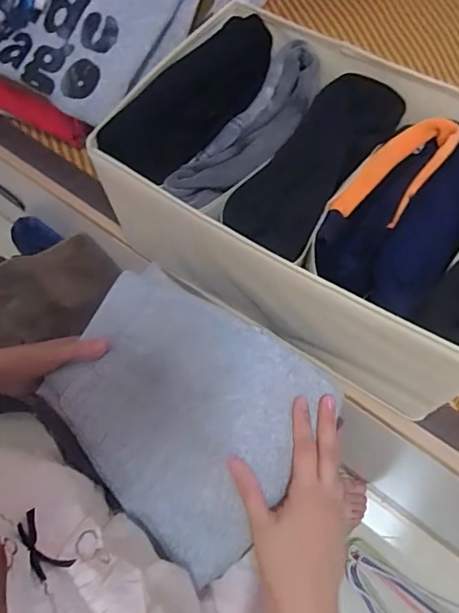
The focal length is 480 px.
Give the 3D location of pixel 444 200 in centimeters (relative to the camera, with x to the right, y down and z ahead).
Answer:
(20.1, -9.8, 45.1)

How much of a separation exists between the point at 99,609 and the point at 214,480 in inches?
6.02

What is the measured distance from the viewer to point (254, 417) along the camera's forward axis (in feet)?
1.386

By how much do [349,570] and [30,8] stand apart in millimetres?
894

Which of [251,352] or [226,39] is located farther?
[226,39]

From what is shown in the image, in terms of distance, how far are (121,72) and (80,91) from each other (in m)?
0.053

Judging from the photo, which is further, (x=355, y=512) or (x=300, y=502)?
(x=355, y=512)

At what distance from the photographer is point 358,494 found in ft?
2.651

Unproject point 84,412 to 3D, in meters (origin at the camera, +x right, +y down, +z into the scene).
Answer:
(-0.136, 0.099, 0.452)

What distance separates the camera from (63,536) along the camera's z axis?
1.013 ft

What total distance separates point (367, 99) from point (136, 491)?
1.434ft

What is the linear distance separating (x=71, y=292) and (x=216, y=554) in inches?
18.37

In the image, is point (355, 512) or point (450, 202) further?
point (355, 512)

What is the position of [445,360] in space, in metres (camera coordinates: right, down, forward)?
(0.164, 0.041, 0.368)

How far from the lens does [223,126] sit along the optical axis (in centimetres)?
47.9

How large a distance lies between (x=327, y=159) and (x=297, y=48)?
0.390ft

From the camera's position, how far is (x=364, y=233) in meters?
0.451

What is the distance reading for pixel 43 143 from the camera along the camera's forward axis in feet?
2.349

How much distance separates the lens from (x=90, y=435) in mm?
444

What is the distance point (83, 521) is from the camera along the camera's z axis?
326 millimetres

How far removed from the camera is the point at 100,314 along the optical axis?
47.2cm

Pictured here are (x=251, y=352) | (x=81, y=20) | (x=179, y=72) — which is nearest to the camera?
(x=251, y=352)

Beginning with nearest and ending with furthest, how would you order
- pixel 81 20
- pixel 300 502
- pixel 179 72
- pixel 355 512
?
pixel 300 502 < pixel 179 72 < pixel 81 20 < pixel 355 512
